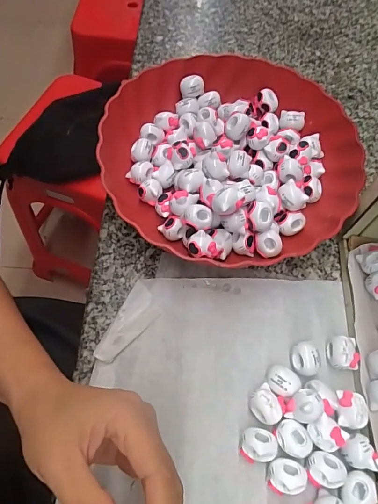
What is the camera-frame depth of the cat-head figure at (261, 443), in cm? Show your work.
Edges: (239, 446), (278, 446)
Physical size across the view ≈ 2.7 cm
Size in the image = 278 − 239 = 39 px
Focal length ≈ 360 px
Distance = focal length × physical size ÷ size in the image = 360 × 2.7 ÷ 39 = 24.9 cm
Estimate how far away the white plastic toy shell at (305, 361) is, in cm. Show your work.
Edges: (305, 341), (305, 376)
Physical size across the view ≈ 2.8 cm
Size in the image = 376 − 341 = 35 px
Distance = focal length × physical size ÷ size in the image = 360 × 2.8 ÷ 35 = 28.8 cm
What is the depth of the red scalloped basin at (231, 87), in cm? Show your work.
Edges: (96, 157), (364, 157)
Physical size across the view ≈ 26.9 cm
Size in the image = 364 − 96 = 268 px
Distance = focal length × physical size ÷ size in the image = 360 × 26.9 ÷ 268 = 36.1 cm
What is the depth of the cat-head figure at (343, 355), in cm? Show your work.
Edges: (343, 335), (343, 369)
Physical size across the view ≈ 2.7 cm
Size in the image = 369 − 335 = 34 px
Distance = focal length × physical size ÷ size in the image = 360 × 2.7 ÷ 34 = 28.6 cm
